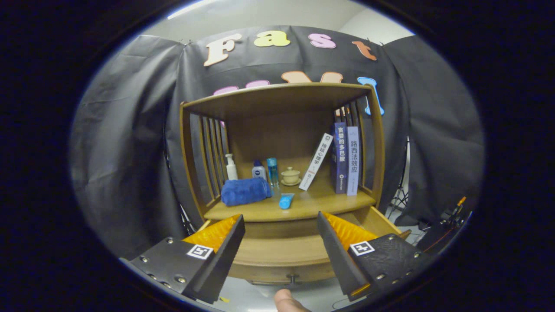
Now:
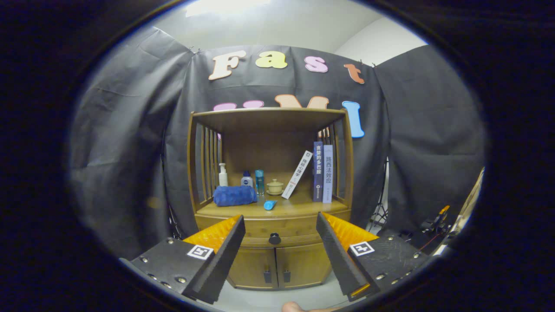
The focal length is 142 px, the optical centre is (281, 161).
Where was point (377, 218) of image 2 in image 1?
[397, 202]
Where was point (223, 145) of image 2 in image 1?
[228, 133]
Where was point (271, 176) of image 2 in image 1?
[286, 164]
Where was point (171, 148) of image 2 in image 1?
[173, 144]
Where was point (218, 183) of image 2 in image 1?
[226, 177]
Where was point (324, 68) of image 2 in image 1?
[332, 44]
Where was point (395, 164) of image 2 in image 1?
[416, 145]
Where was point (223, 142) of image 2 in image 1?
[227, 130]
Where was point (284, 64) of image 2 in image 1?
[287, 41]
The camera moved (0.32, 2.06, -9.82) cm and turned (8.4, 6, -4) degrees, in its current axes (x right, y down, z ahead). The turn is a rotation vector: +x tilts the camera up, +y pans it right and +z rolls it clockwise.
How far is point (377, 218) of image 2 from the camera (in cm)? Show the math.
Match in image 1: (397, 202)
Lens distortion: too large to triangulate
Estimated depth ≈ 108.5 cm
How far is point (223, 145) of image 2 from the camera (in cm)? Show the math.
Match in image 1: (228, 133)
Lens distortion: too large to triangulate
Estimated depth ≈ 75.7 cm
